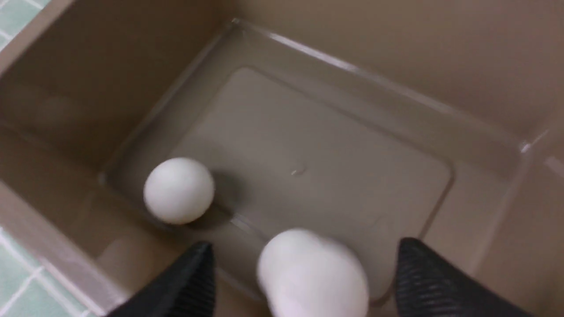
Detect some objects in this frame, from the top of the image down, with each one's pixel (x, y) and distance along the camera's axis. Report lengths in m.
white ball: [179, 190], 0.226 m
white ball: [302, 273], 0.191 m

